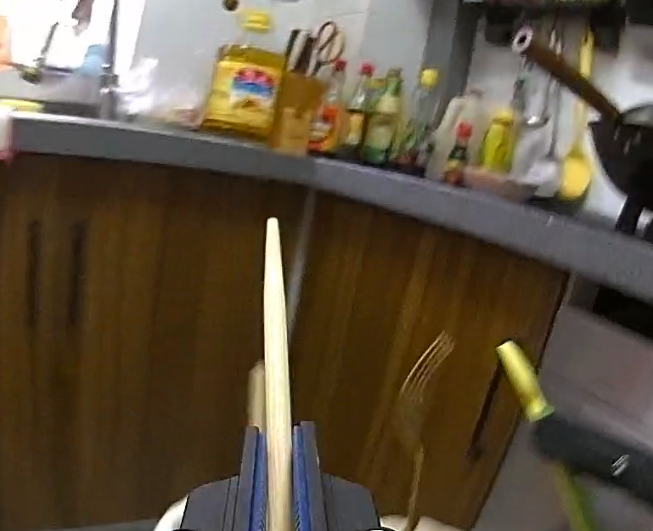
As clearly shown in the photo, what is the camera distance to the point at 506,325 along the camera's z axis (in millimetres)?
555

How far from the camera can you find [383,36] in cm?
122.2

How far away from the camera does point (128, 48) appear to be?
3.645ft

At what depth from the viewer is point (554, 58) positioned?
51.0cm

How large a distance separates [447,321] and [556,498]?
0.249m

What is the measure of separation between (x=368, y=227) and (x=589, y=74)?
66.9cm

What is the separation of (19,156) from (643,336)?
0.753 metres

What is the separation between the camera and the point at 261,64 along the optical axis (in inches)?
44.88

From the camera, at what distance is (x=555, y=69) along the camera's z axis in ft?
1.700

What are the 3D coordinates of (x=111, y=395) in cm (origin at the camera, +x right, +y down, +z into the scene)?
(-33.9, 20.2, 76.0)

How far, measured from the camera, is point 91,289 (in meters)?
0.700

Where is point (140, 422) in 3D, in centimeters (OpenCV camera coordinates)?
(-30.8, 25.9, 80.5)

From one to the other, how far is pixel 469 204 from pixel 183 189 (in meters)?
0.407

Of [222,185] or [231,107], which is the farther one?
[231,107]

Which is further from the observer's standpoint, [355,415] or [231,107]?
[231,107]

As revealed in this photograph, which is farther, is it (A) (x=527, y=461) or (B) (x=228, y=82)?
(B) (x=228, y=82)

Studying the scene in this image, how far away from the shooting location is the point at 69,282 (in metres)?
0.678

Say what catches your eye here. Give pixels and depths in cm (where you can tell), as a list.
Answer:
- wooden chopstick (277, 366)
- grey counter (111, 141): 63.7 cm
